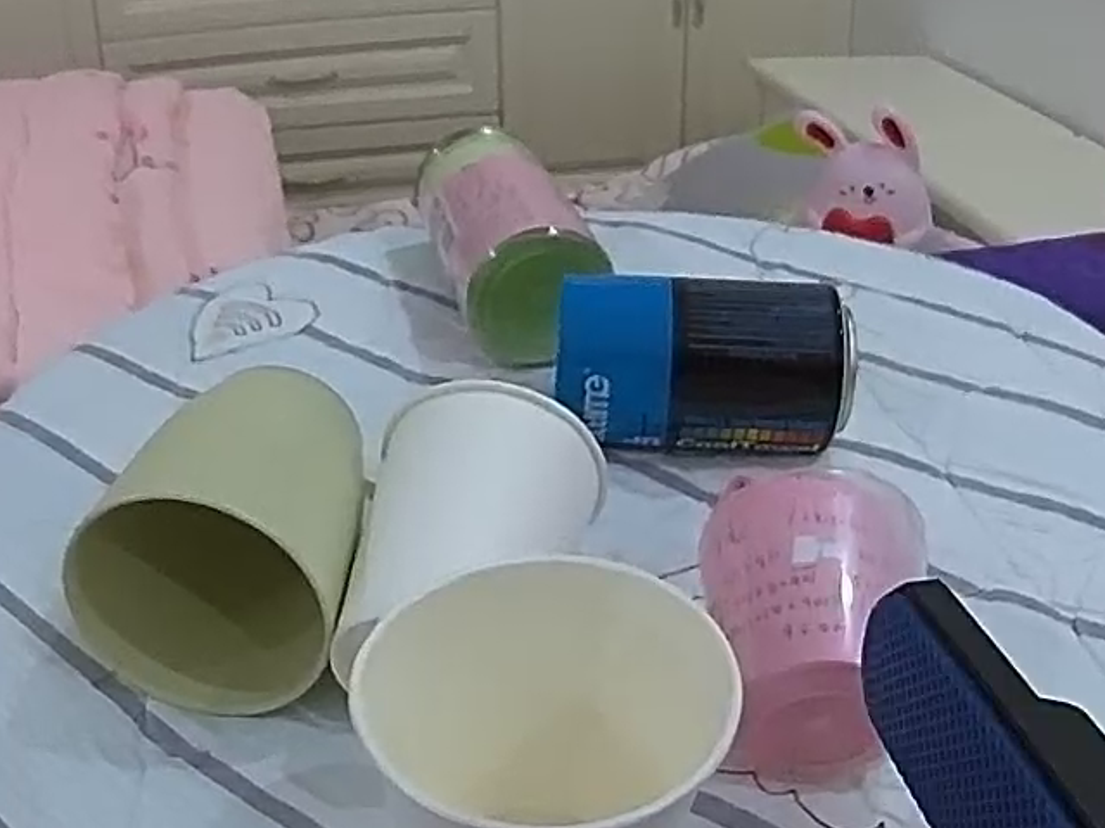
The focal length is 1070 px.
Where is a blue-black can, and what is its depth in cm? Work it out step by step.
Pixel: (701, 367)
Endpoints: (554, 362), (853, 373)
Apparent span = √((853 − 554)² + (373 − 362)²) = 299 px
Real span ≈ 10.8 cm
Depth = focal length × real span ÷ apparent span = 1070 × 10.8 ÷ 299 = 38.6 cm
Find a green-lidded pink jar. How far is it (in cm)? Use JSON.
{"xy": [505, 246], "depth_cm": 43.1}
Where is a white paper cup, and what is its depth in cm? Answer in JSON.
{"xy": [549, 773], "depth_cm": 23.9}
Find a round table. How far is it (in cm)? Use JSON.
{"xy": [1047, 531], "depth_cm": 32.7}
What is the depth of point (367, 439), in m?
0.406
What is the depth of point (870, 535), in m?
0.260
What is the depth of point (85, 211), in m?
1.109
